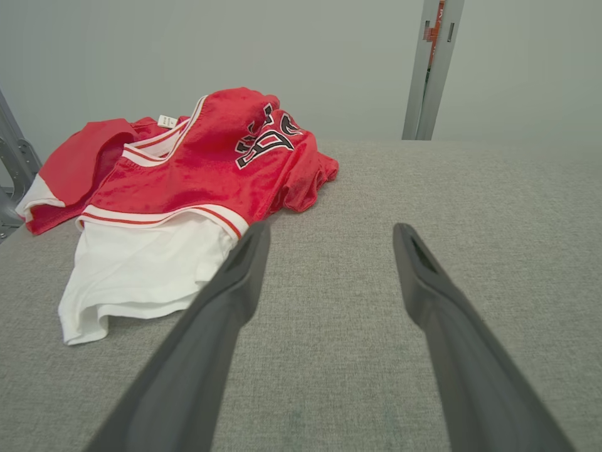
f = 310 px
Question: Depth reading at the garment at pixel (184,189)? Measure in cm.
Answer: In camera coordinates, the garment at pixel (184,189) has a depth of 28.2 centimeters.

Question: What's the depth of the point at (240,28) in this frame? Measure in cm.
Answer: In this image, the depth of the point at (240,28) is roughly 61.9 centimeters.

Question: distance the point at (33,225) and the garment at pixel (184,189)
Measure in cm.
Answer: distance from the point at (33,225) to the garment at pixel (184,189) is roughly 15.6 centimeters

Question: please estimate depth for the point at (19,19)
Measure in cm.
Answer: The photo places the point at (19,19) at a depth of 63.4 centimeters.

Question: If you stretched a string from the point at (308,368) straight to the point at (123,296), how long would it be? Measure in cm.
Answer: Measured point to point, the point at (308,368) and the point at (123,296) are 12.8 centimeters apart.

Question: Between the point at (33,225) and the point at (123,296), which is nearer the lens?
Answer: From the camera's viewpoint, the closer of the point at (123,296) and the point at (33,225) is the point at (123,296).

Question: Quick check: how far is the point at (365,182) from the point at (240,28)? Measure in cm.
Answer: The point at (365,182) and the point at (240,28) sit about 50.2 centimeters from each other.

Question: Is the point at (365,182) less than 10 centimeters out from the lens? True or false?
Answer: false

